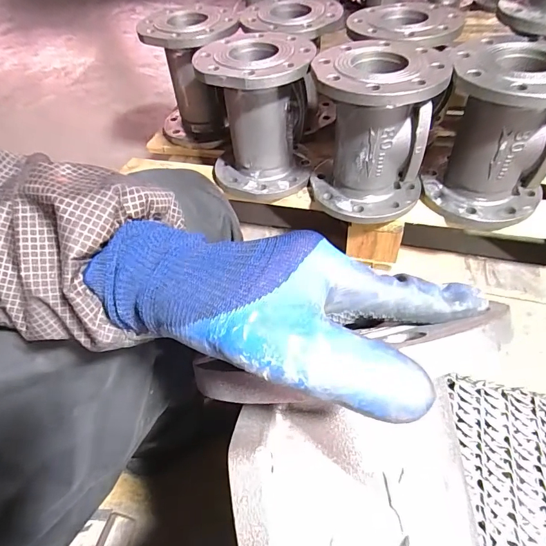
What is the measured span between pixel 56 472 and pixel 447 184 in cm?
66.7

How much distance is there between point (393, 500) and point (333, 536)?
0.036 meters

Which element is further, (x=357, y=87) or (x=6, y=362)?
(x=357, y=87)

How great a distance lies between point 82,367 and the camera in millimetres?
268

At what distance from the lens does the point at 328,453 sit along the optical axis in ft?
0.695

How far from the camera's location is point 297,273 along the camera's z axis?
168 millimetres

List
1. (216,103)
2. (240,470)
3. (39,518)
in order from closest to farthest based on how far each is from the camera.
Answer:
(240,470) → (39,518) → (216,103)

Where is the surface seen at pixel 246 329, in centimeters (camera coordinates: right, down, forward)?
(-1.1, 2.2, 15.4)

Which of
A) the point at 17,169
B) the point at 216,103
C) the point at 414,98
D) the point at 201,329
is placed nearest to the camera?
the point at 201,329

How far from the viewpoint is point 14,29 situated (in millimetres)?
1909

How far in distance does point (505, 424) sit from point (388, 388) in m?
0.357

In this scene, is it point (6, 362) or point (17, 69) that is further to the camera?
point (17, 69)

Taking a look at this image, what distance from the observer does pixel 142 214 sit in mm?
203

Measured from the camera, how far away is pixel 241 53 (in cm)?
63.8

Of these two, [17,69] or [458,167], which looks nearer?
[458,167]

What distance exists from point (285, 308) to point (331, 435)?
9.4 centimetres

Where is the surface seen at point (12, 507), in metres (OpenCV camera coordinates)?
(-0.186, 0.168, 0.279)

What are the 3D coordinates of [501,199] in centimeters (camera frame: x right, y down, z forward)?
(37.3, -12.0, 63.8)

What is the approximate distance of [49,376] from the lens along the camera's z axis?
263 millimetres

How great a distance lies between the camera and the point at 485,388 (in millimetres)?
436

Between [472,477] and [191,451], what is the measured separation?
36.2 centimetres

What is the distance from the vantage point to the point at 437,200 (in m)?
0.664

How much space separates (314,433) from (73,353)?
6.57 inches
